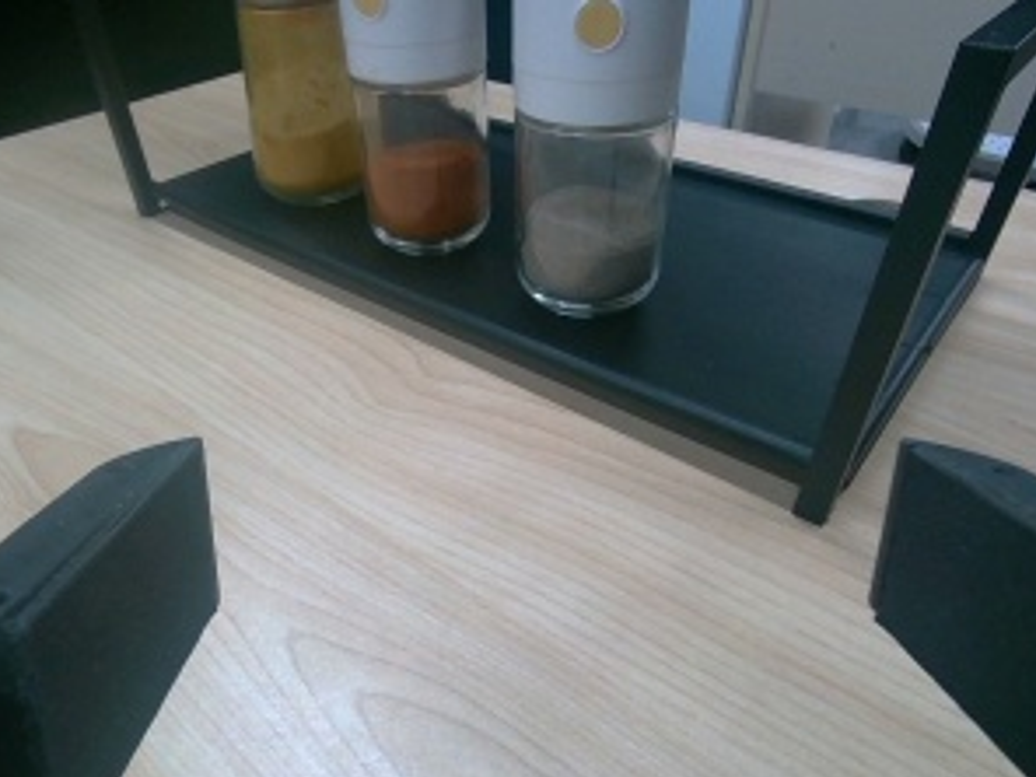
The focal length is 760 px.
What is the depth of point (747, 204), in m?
0.412
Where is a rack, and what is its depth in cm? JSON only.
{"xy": [768, 355], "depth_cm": 29.8}
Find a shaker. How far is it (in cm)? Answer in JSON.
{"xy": [596, 47], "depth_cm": 24.2}
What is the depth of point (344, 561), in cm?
23.7
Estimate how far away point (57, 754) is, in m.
0.063
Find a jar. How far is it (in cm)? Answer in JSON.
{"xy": [418, 40], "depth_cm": 29.5}
